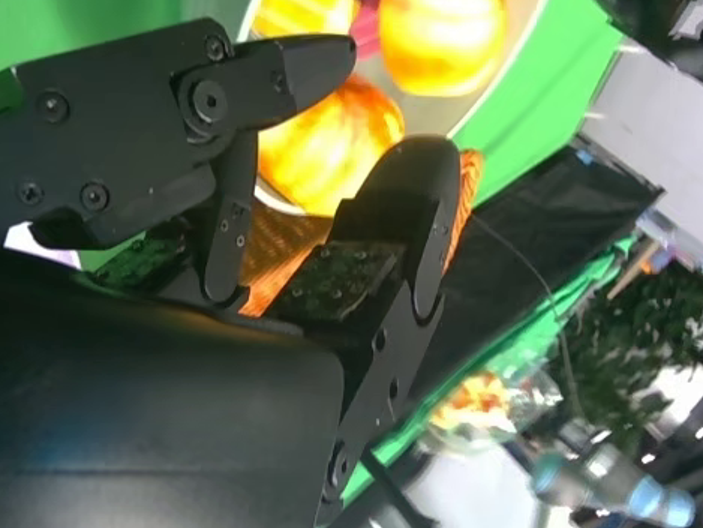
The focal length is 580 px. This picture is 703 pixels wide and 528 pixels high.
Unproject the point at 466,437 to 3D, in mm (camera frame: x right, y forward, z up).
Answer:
(212, 1093, -317)

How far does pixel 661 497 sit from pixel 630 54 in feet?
6.025

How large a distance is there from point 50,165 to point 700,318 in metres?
5.274

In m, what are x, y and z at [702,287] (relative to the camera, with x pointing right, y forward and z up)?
(2.764, 4.577, -0.182)

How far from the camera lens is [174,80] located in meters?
0.104

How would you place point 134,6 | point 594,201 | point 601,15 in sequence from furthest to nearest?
point 594,201
point 601,15
point 134,6

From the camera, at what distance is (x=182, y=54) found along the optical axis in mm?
105

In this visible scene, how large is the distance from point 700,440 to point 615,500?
17.567 ft

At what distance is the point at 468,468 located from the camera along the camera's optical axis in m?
1.996

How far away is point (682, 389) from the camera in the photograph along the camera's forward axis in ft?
14.737

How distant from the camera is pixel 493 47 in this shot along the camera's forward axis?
25.2cm

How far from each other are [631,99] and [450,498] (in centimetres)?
178.6

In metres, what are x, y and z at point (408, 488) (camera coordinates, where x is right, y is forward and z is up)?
(0.137, 1.434, -0.537)

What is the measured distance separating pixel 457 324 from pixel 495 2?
0.865 m

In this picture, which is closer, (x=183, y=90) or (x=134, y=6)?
(x=183, y=90)

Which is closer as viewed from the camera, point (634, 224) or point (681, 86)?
point (634, 224)

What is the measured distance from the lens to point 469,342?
1048mm

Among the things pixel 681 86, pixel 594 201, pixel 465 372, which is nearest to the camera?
pixel 465 372

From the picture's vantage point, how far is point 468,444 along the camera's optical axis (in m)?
1.101

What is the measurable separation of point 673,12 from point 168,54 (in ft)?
1.048

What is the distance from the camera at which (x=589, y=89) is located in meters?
0.717

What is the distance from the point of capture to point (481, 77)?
26.2cm

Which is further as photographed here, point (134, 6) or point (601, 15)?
point (601, 15)
